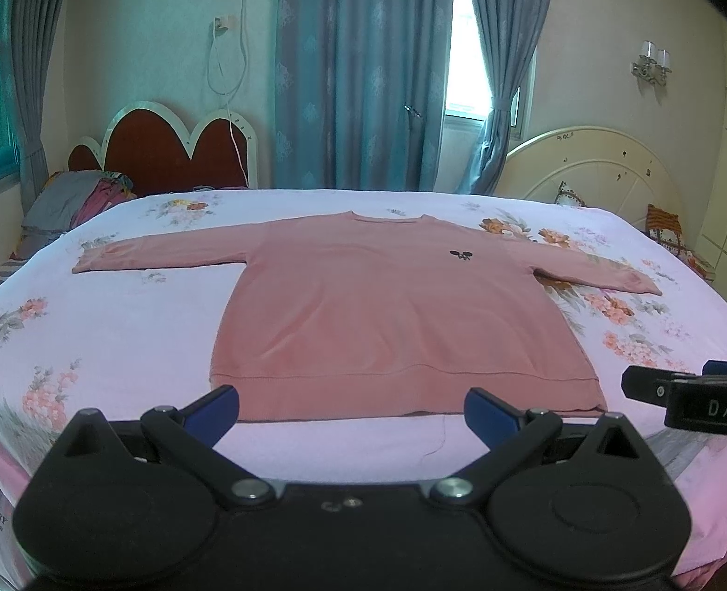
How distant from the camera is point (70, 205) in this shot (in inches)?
49.70

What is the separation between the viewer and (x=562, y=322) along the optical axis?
1.503 feet

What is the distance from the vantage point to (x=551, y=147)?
1597 millimetres

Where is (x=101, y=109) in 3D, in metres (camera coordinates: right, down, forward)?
(-1.594, -1.176, 1.453)

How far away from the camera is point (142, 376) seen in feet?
1.041

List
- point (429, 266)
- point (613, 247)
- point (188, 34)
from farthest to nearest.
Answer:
point (188, 34) > point (613, 247) > point (429, 266)

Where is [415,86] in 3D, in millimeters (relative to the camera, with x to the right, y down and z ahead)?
(256, -1002, 1446)

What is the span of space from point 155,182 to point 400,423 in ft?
6.558

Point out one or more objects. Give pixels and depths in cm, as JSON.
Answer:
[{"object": "headboard", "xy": [171, 150], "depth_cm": 160.5}, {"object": "bed", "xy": [106, 331], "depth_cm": 37.0}, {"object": "pink sweater", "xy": [390, 317], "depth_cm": 44.4}]

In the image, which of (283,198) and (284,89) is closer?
(283,198)

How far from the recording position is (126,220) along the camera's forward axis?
0.728 metres

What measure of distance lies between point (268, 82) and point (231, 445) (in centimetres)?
178.4

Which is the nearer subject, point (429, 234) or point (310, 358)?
point (310, 358)

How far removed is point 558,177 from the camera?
167.2 centimetres

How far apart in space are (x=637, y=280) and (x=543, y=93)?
1.447 metres

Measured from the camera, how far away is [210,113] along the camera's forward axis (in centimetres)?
154.6

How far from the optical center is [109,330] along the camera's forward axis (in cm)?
37.3

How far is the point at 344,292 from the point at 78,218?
5.230 ft
